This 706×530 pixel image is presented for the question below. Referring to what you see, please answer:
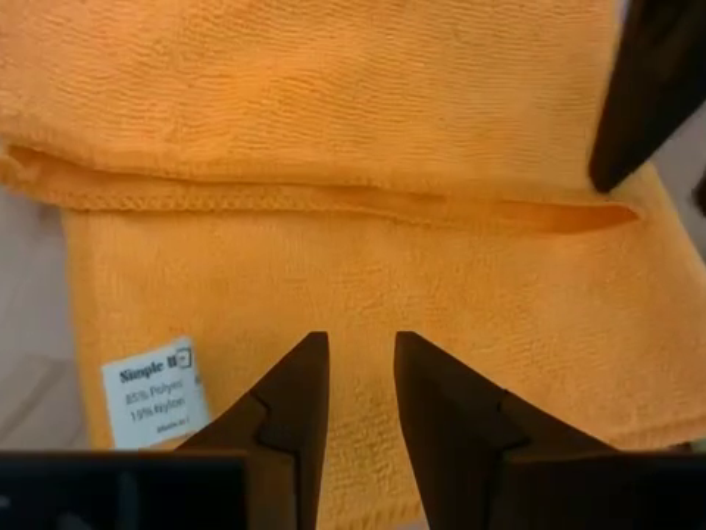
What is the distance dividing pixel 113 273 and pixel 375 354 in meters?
0.07

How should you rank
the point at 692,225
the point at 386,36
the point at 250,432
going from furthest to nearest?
the point at 692,225 → the point at 386,36 → the point at 250,432

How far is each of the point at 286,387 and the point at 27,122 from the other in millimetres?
92

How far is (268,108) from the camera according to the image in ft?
0.43

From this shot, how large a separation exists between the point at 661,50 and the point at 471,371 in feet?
0.25

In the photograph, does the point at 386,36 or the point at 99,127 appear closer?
the point at 99,127

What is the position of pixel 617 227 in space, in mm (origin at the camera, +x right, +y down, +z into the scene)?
(85, -12, 158)

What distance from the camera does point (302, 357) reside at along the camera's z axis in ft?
0.29

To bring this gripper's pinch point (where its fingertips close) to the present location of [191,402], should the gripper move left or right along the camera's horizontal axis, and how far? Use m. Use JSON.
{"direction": "left", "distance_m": 0.043}

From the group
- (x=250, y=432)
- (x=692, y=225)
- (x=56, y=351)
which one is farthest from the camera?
(x=692, y=225)

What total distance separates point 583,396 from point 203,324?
0.11 m

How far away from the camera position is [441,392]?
0.08 m

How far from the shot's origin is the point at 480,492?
6.6cm

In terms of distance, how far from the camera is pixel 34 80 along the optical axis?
0.371 ft

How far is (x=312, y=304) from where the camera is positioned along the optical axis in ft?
0.43

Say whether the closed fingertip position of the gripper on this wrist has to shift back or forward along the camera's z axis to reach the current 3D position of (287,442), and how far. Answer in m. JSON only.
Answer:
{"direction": "back", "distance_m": 0.051}

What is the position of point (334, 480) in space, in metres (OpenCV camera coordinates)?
(-0.005, 0.055, 0.120)

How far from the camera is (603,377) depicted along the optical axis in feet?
0.48

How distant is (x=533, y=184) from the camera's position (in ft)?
0.47

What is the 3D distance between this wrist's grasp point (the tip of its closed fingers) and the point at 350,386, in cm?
2.4

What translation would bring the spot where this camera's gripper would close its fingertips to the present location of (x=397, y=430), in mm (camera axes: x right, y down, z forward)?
(8, 25, 20)

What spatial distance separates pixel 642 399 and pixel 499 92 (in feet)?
0.33

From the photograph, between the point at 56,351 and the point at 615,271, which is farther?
the point at 615,271

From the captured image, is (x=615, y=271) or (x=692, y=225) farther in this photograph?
(x=692, y=225)

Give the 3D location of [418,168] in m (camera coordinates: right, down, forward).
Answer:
(0.018, -0.027, 0.137)

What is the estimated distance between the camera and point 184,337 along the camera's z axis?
0.391 ft

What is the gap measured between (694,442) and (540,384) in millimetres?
56
